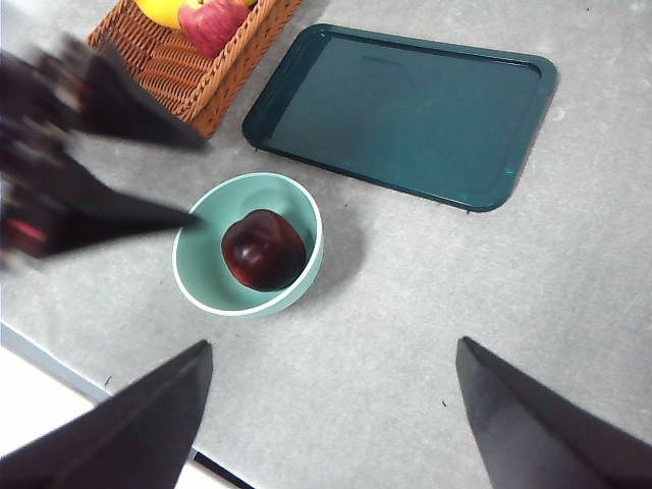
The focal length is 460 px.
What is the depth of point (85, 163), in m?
0.509
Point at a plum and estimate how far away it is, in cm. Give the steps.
Location: (264, 250)
Opposite edges: (232, 275), (296, 229)
Apparent span = sqrt((296 - 232)**2 + (275 - 229)**2) = 79 px
Actual span ~ 6.0 cm
Depth = focal length * actual span / apparent span = 460 * 6.0 / 79 = 34.9 cm
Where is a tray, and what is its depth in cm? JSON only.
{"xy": [409, 111], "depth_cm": 42.5}
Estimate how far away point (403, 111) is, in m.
0.427
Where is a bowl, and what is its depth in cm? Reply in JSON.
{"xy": [204, 274], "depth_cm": 35.5}
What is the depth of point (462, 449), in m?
0.300
